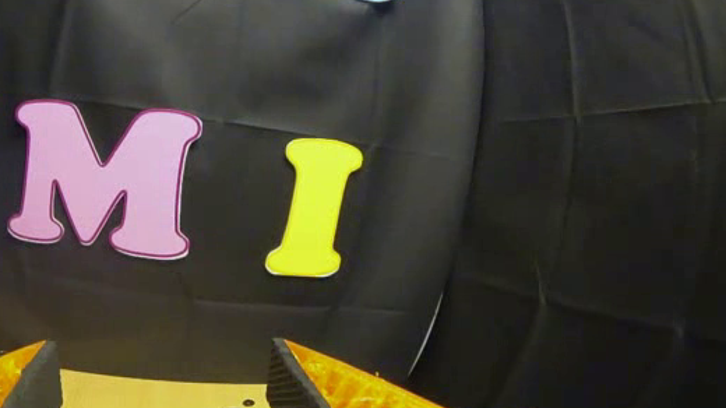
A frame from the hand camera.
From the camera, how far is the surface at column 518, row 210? 92.7cm, roughly.
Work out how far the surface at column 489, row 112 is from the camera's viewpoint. Approximately 99.6cm.
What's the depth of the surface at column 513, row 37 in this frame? Looks like 92.8cm.
